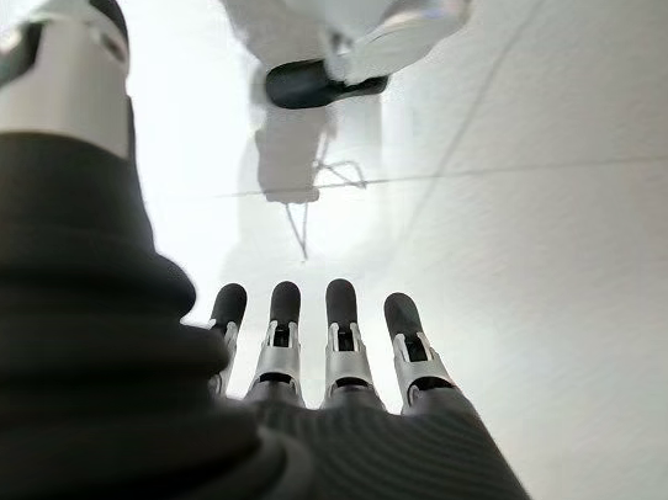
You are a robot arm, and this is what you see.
Question: How much distance lies between the spot at pixel (x=200, y=145) and the spot at pixel (x=626, y=160), point to point?
Options: 94.3 cm | 52.4 cm
Answer: 52.4 cm

Question: the spot at pixel (x=369, y=227) further than 68 cm from cam
Options: No | Yes
Answer: No

Question: From the camera's point of view, is the spot at pixel (x=491, y=392) more than 30 cm away?
Options: Yes | No
Answer: Yes

Question: Looking at this photo, what's the depth of the spot at pixel (x=200, y=145)?
Options: 91.8 cm | 349.6 cm | 47.0 cm | 179.1 cm
Answer: 47.0 cm

Question: Depth estimate for the spot at pixel (x=626, y=160), please.
Options: 75.7 cm | 46.9 cm
Answer: 46.9 cm

Question: Determine whether the spot at pixel (x=517, y=334) is positioned at a distance of less than 90 cm from the camera.
Options: Yes | No
Answer: Yes

